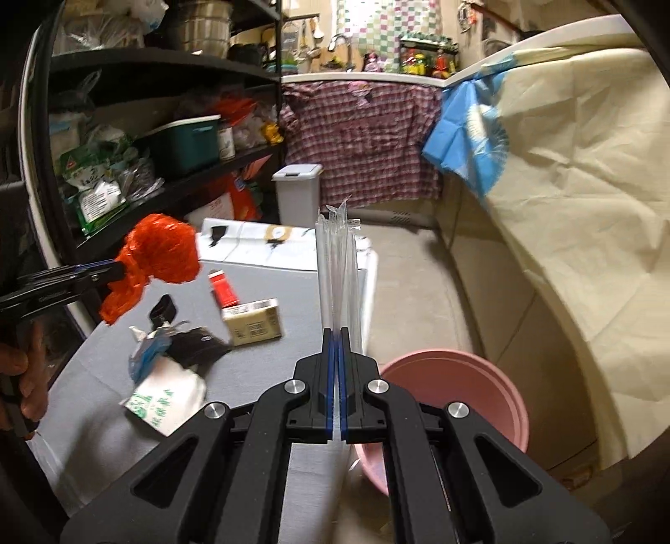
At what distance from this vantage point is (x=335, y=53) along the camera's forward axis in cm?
114.5

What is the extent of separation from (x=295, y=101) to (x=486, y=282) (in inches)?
44.94

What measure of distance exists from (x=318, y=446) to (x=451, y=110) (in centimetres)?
99.4

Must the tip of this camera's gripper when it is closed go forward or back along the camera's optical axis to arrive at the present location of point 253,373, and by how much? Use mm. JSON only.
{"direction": "forward", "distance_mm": 165}

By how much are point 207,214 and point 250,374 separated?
638 mm

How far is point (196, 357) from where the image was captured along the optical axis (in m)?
0.28

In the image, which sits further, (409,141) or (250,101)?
(409,141)

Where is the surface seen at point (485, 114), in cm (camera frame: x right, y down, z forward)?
(37.1, -39.4, 46.0)

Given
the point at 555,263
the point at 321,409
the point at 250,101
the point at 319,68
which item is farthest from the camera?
the point at 319,68

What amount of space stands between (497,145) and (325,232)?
52.2 centimetres

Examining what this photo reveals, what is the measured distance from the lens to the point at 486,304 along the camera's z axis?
59.8 centimetres

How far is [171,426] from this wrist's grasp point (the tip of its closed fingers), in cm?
21.8

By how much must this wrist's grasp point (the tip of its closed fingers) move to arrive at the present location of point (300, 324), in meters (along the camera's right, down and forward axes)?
(-0.051, 0.036, 0.233)

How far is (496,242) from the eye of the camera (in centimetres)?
55.8

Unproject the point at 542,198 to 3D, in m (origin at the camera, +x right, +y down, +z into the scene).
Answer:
(0.323, -0.119, 0.290)

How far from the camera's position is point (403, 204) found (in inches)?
51.98

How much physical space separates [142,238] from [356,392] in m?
0.24

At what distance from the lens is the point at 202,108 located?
698 millimetres

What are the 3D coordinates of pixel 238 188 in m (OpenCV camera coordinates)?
(-0.393, -0.355, 0.962)

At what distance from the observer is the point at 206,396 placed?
26.0 centimetres

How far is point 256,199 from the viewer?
1.18 m

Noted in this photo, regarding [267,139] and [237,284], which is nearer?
[237,284]

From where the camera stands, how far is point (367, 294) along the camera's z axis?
1.365 ft

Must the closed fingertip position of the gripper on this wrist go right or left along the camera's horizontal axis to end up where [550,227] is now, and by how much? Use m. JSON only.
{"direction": "right", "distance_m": 0.305}

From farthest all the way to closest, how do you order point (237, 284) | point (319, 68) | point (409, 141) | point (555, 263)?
1. point (319, 68)
2. point (409, 141)
3. point (237, 284)
4. point (555, 263)

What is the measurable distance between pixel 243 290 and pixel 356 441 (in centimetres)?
40.3

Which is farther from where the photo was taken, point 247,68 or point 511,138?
point 247,68
